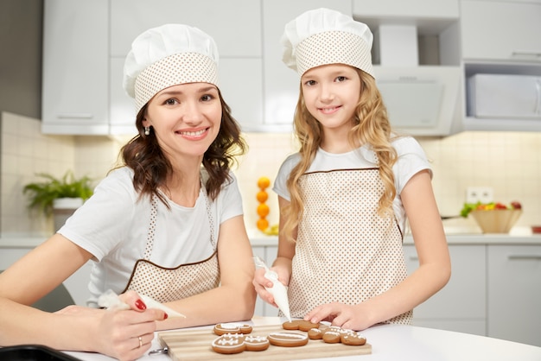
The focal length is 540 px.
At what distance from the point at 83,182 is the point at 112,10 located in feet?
3.35

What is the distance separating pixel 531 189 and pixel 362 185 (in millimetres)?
2603

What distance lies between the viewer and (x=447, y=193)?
3518 mm

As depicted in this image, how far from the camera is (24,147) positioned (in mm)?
3025

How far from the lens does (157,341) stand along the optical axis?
98cm

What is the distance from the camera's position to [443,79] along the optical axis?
10.6ft

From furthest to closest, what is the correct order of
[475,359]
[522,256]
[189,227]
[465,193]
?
[465,193], [522,256], [189,227], [475,359]

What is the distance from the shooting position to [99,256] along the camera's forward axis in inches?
44.3

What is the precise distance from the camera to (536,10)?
3354mm

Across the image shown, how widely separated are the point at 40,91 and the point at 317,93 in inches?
92.8

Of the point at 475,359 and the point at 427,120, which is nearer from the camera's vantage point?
the point at 475,359

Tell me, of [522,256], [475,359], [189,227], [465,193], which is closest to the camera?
[475,359]

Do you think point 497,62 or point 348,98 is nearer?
point 348,98

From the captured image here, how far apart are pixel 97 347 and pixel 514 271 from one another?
2.55 m

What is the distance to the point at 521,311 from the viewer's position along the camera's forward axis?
288 cm

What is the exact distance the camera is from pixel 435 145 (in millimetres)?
3547

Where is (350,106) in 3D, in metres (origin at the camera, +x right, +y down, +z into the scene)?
(0.21, -0.19, 1.42)

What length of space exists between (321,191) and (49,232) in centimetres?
232

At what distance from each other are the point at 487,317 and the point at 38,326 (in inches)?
99.1

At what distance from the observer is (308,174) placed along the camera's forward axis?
4.97 ft

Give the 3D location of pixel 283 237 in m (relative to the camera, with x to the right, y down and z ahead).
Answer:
(0.04, 0.17, 1.58)

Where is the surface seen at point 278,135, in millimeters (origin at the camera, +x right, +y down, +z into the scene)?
(53, -290, 3465)

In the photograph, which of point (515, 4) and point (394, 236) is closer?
point (394, 236)
